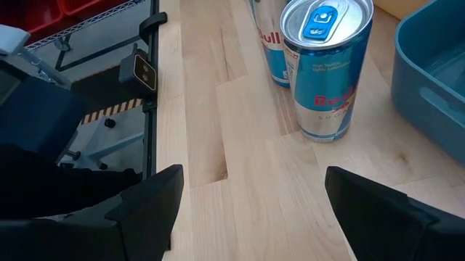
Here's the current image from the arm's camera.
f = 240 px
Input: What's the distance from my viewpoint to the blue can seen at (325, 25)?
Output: 5.4in
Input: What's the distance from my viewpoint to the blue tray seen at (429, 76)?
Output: 6.2in
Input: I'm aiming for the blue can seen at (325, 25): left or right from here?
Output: right
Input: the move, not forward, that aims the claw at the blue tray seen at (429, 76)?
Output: right by 4.8in, up by 1.4in
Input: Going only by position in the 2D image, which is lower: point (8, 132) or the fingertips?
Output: the fingertips
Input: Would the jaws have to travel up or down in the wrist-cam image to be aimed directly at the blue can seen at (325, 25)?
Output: up
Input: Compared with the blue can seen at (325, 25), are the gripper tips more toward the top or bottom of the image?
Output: bottom
